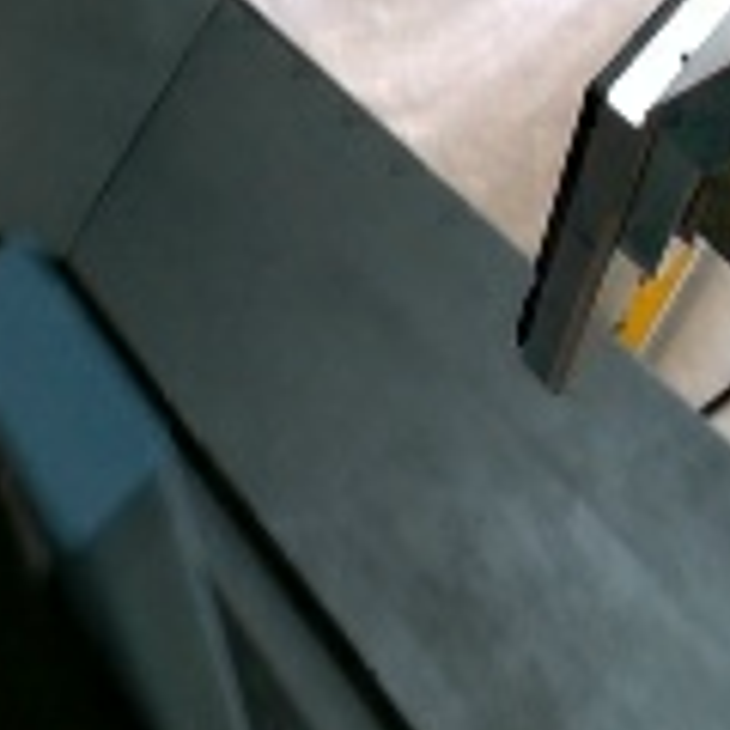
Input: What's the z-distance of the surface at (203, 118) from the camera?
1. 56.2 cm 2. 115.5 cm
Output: 1
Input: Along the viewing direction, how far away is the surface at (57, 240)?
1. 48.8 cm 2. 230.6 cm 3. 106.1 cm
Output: 1
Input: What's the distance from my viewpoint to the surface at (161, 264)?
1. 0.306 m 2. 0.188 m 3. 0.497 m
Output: 3
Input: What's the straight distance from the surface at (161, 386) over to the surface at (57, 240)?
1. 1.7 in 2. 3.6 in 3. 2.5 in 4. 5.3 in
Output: 2
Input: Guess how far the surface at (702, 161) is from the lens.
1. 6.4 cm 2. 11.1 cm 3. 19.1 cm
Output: 2
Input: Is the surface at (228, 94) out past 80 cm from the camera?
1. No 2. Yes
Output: 1
